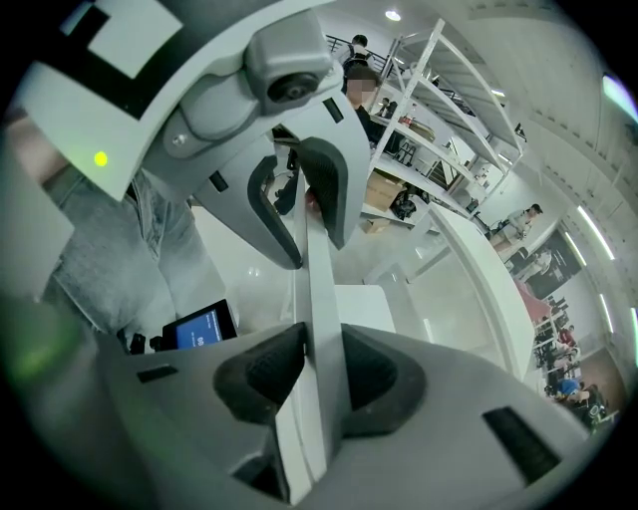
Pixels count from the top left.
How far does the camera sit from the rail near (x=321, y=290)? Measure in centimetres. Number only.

8.7

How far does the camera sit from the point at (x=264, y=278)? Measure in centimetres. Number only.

98.9

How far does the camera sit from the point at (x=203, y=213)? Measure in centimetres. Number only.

114.8

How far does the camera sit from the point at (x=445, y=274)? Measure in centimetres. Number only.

157.8

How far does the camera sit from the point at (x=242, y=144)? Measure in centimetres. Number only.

7.3

